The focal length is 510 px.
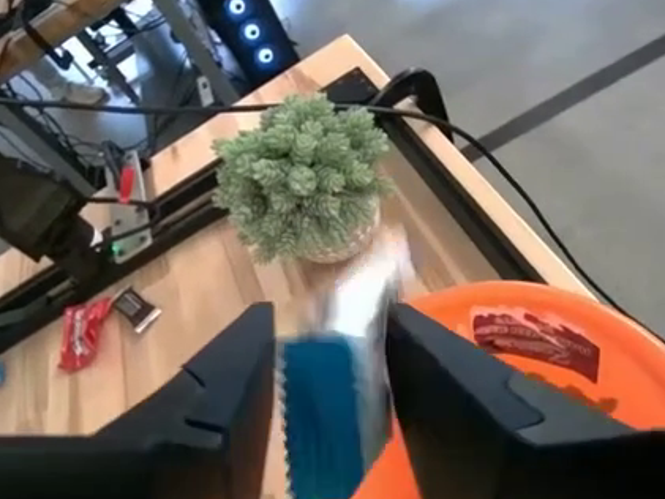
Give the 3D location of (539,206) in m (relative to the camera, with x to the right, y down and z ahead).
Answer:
(0.544, -0.116, 1.398)

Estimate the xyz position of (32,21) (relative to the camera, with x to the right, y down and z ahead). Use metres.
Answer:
(-0.783, -0.597, 1.266)

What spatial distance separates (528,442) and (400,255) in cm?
39.7

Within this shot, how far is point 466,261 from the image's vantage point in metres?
0.426

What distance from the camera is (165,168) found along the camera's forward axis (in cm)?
66.9

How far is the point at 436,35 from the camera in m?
1.985

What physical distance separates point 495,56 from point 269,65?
0.916 m

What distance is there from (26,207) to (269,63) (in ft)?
6.103

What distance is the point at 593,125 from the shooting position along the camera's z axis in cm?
147.8

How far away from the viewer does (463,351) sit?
85mm

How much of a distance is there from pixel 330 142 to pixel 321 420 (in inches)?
12.15

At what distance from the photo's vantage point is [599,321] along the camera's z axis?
23.5cm

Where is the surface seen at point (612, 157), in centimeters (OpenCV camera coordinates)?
(73.4, -24.5, 140.1)

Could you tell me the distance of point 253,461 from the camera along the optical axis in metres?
0.073

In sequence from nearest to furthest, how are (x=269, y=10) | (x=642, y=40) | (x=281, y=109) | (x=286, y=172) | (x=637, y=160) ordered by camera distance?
(x=286, y=172)
(x=281, y=109)
(x=637, y=160)
(x=642, y=40)
(x=269, y=10)

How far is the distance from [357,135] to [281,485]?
0.272 metres

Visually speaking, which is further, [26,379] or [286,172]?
[26,379]

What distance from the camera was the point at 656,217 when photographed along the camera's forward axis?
1265 millimetres

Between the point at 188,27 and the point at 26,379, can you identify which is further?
the point at 188,27

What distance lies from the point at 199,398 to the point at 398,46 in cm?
215.6

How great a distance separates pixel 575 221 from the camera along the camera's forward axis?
1.334 m

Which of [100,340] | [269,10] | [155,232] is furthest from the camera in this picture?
[269,10]

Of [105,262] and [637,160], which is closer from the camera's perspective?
[105,262]
